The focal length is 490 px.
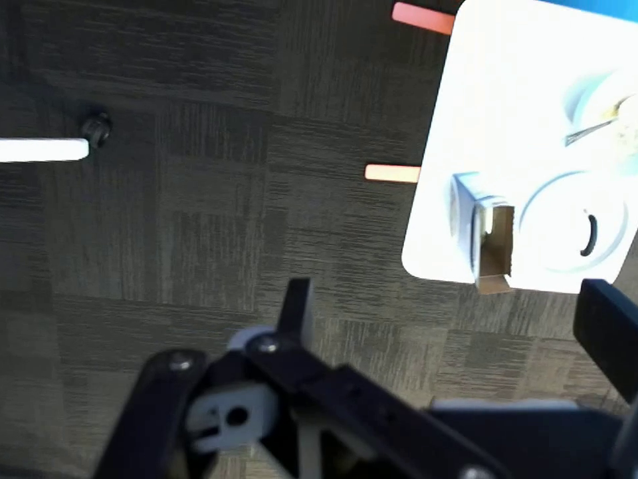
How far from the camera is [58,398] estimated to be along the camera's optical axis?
1670 millimetres

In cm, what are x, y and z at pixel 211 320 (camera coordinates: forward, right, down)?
(153.2, -33.2, 25.2)

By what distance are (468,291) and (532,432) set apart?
1460 mm

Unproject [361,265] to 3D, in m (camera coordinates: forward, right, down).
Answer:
(1.446, 0.129, 0.078)

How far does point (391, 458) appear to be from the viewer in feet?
0.243

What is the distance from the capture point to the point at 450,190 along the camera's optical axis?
71.8 cm

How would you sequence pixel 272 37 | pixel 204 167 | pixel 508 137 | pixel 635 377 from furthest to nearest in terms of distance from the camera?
pixel 204 167
pixel 272 37
pixel 508 137
pixel 635 377

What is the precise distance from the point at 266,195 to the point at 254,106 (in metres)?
0.239

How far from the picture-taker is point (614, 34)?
63.3cm

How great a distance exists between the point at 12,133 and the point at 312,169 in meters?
0.780

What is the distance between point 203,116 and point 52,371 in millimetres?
988

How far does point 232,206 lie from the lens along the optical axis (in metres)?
1.384

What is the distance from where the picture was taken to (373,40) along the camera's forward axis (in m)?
1.204

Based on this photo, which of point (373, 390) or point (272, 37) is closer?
point (373, 390)

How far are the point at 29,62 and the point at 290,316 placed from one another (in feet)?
4.592

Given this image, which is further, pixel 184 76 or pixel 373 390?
pixel 184 76

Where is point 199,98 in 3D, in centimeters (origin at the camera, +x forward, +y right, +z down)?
(127.2, -30.3, -36.0)

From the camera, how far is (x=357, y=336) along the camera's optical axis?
1544 millimetres

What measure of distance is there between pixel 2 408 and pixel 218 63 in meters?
1.366

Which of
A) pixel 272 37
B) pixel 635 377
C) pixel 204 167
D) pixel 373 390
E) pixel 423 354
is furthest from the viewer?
pixel 423 354

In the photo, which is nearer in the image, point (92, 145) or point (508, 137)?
point (508, 137)

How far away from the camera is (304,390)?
93 mm

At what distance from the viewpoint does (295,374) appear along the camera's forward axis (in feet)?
0.335
